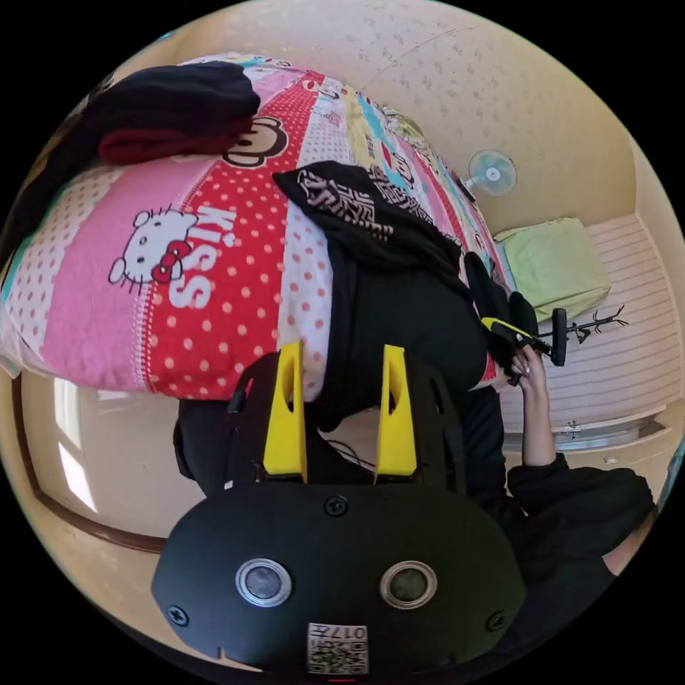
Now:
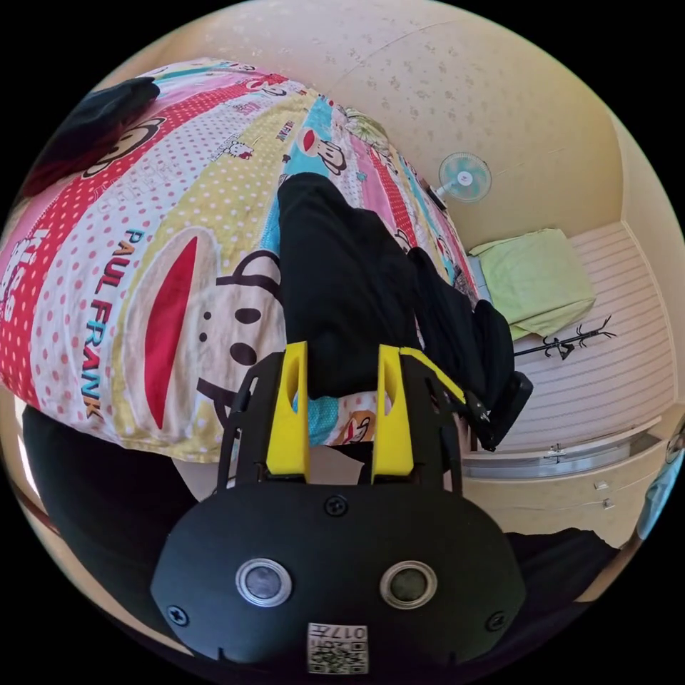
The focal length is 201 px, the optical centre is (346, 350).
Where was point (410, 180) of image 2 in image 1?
[446, 178]
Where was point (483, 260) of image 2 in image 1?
[507, 246]
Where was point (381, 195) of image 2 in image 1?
[439, 204]
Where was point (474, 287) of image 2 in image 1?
[504, 275]
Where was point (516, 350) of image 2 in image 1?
[539, 333]
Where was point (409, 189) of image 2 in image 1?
[448, 188]
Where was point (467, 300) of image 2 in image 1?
[503, 292]
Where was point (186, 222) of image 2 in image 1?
hidden
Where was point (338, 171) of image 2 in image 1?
[412, 186]
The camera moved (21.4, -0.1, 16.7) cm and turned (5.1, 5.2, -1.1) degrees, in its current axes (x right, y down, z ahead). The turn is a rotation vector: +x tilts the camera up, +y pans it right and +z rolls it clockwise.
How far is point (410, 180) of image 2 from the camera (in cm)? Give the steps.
Same point in image 1: (446, 178)
Lens distortion: too large to triangulate
Depth ≈ 101.2 cm
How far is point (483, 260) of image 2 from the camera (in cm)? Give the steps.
Same point in image 1: (507, 246)
Lens distortion: too large to triangulate
Depth ≈ 198.6 cm
